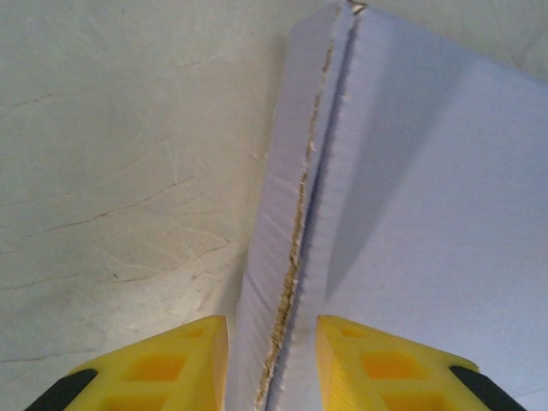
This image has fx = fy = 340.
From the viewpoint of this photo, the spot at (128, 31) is nine centimetres away.
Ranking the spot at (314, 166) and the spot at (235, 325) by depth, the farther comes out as the spot at (235, 325).
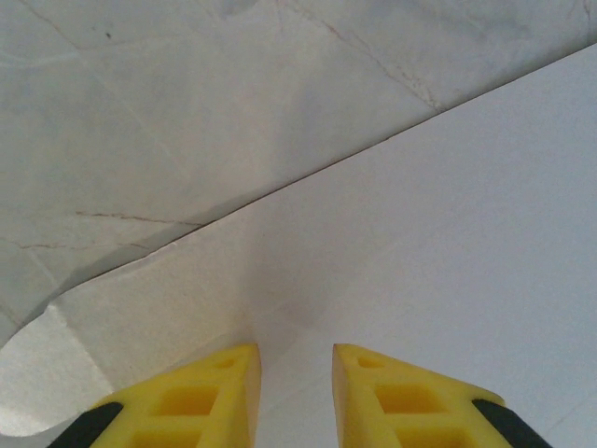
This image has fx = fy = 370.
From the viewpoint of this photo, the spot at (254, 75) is eight centimetres away.
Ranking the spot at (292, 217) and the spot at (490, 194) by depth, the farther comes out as the spot at (490, 194).
